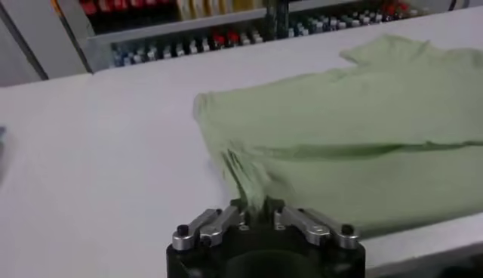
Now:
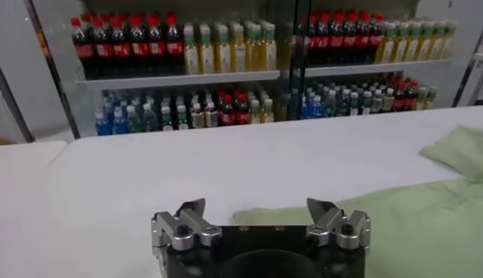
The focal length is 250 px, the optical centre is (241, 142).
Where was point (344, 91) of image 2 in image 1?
[332, 22]
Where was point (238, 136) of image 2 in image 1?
[210, 58]
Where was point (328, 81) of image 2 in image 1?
[318, 14]
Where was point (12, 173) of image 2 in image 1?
[62, 93]
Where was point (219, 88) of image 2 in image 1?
[214, 32]
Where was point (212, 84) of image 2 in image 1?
[206, 29]
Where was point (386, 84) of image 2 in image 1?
[376, 11]
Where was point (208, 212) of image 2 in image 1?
[183, 100]
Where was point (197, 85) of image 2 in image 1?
[193, 31]
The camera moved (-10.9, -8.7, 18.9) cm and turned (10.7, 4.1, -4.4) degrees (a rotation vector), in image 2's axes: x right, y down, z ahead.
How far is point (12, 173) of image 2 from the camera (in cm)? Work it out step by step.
Match in image 1: (62, 93)
Lens distortion: small
With the camera's turn undone = (62, 93) rotated by (-10.7, -4.1, 4.4) degrees = (41, 124)
Shift in y = 124 - 173 = -49 px
Pixels from centre = 124 - 142 = -18 px
Depth = (focal length * move down - pixels from centre * move ahead) / shift = (250 * (-8.7) - (-18) * 18.9) / (-49) = (-2175 - (-340.2)) / (-49) = -1834.8 / (-49) = 37.4 cm
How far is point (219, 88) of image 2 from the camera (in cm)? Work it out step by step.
Match in image 1: (214, 32)
Lens distortion: small
With the camera's turn undone = (214, 32) rotated by (-10.7, -4.1, 4.4) degrees = (204, 81)
Shift in x = 204 - 219 = -15 px
Pixels from centre = 204 - 241 = -37 px
Depth = (focal length * move right - pixels from centre * move ahead) / shift = (250 * (-10.9) - (-37) * 18.9) / (-15) = (-2725 - (-699.3)) / (-15) = -2025.7 / (-15) = 135.0 cm
